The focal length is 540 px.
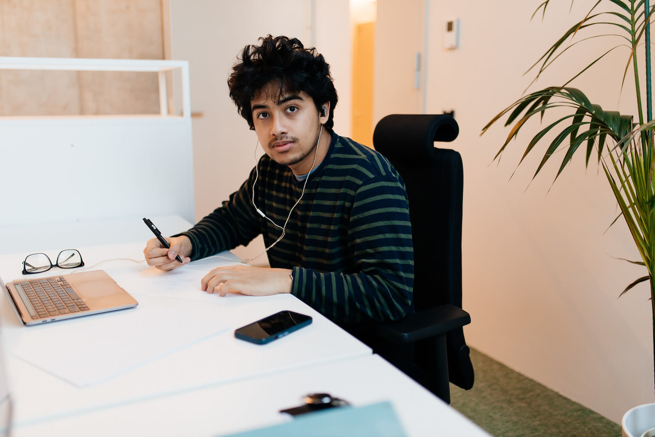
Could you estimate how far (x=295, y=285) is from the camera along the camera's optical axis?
114 centimetres

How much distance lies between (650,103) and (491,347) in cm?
143

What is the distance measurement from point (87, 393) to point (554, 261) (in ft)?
5.95

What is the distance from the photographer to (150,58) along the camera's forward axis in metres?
3.28

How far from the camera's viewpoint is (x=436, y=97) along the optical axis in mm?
2648

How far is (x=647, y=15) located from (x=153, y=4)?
2787mm

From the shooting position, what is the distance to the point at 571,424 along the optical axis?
1925 millimetres

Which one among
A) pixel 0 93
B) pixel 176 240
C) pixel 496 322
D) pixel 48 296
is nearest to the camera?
pixel 48 296

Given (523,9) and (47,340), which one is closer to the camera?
(47,340)

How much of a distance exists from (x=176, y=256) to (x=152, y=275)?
2.9 inches

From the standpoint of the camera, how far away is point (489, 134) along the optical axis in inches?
93.5

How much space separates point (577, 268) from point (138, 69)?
1.78 metres

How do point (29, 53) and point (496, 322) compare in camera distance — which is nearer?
point (496, 322)

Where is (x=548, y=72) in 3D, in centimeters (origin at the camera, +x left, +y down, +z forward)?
(-84, -56, 206)

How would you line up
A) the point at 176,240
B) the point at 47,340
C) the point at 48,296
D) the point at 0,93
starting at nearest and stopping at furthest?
the point at 47,340, the point at 48,296, the point at 176,240, the point at 0,93

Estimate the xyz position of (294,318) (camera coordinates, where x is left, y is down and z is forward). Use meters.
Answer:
(0.06, 0.18, 0.98)

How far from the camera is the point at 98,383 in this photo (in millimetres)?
766

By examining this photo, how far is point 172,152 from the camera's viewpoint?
6.82 ft

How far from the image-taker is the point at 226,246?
62.8 inches

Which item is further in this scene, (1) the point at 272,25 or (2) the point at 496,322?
(1) the point at 272,25

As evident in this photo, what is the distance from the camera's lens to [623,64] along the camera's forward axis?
1.78 meters

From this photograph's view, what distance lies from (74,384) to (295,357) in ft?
1.04

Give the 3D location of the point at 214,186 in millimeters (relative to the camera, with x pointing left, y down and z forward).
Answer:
(699, -199, 3363)
